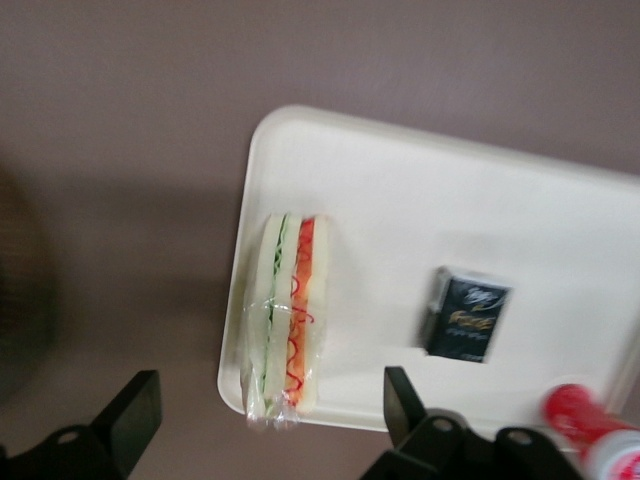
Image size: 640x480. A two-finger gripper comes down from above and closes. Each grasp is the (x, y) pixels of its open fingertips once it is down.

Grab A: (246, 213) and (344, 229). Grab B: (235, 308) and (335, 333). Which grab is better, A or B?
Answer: B

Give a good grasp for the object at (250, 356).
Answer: [[230, 309], [340, 320]]

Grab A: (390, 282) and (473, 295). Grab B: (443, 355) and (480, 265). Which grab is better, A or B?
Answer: B

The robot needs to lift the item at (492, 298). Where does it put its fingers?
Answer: [[411, 303], [502, 323]]

